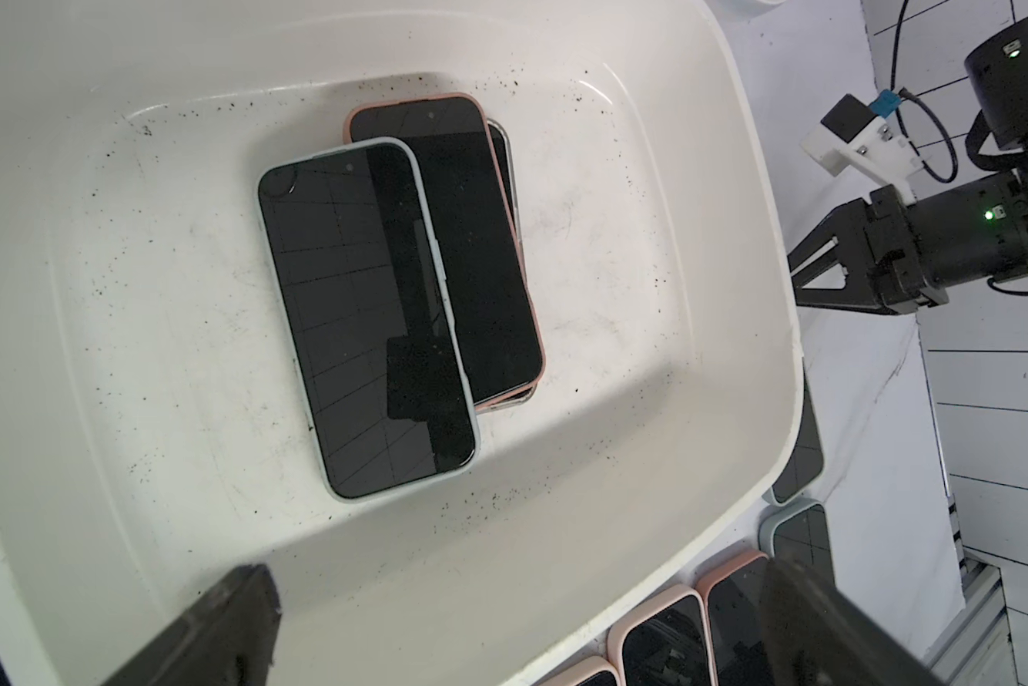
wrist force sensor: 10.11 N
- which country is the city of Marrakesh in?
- Morocco
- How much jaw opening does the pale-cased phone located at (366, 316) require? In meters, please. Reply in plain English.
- The span of the pale-cased phone located at (366, 316) from edge to edge is 0.074 meters.
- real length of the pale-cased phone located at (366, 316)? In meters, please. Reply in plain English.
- The maximum extent of the pale-cased phone located at (366, 316) is roughly 0.149 meters.
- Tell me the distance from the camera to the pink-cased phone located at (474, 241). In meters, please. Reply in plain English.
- The distance from the camera to the pink-cased phone located at (474, 241) is 0.267 meters.
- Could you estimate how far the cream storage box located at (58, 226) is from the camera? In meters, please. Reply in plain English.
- The cream storage box located at (58, 226) sits 0.202 meters from the camera.
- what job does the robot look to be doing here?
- Moving phones into or out of a bin
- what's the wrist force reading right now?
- The wrist force sensor reads 10.11 N.
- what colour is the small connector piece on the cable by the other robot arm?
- It's blue.
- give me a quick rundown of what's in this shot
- A white plastic bin with a small stack of phones in it, more phones on the table beside it, and a black robot arm with a gripper at the right.
